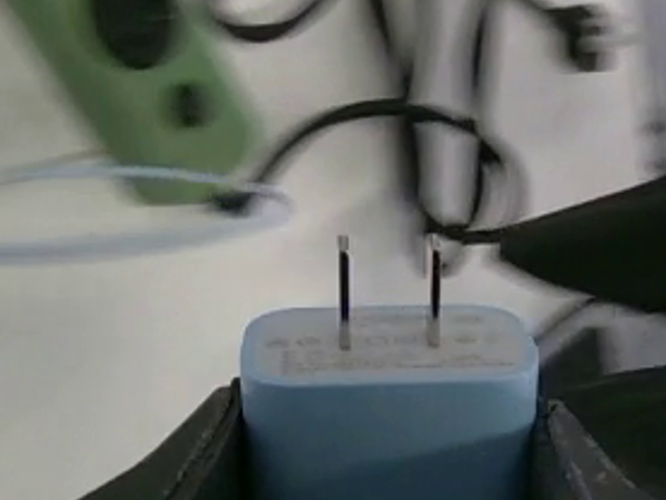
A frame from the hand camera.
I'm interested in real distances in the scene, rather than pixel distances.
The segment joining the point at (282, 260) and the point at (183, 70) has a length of 103 millimeters.
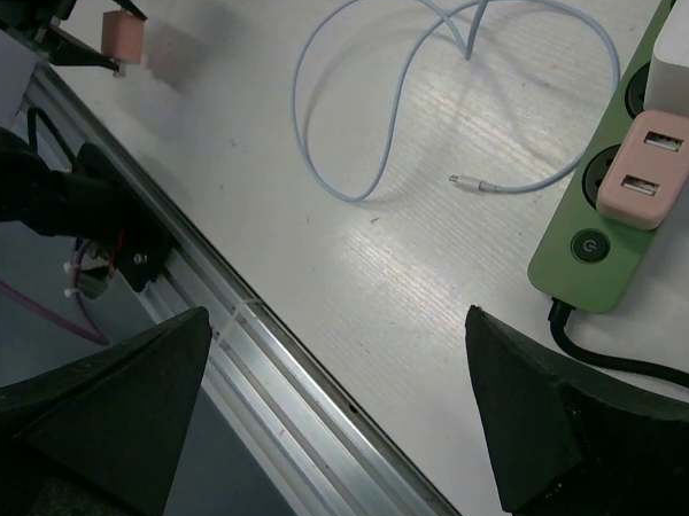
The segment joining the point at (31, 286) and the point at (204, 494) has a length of 381 millimeters.
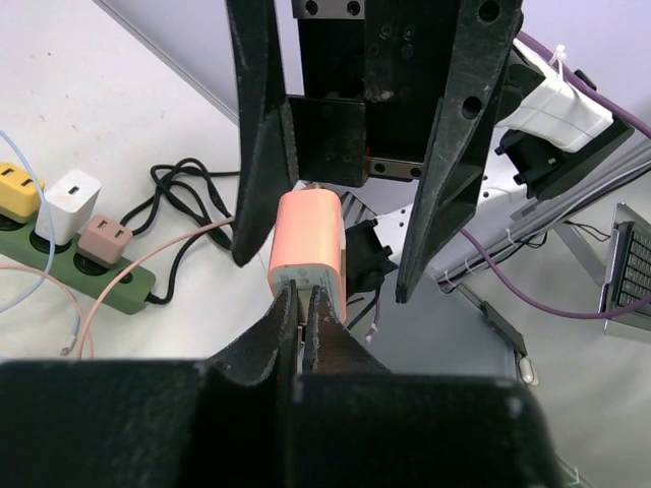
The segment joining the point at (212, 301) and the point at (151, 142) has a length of 273 millimeters.
